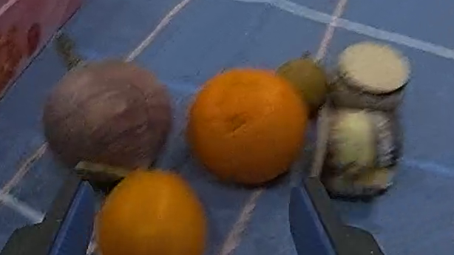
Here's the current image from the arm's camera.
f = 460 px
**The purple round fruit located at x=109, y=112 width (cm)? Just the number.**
4.8

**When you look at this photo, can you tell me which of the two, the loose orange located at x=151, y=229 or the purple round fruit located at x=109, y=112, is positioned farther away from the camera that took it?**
purple round fruit

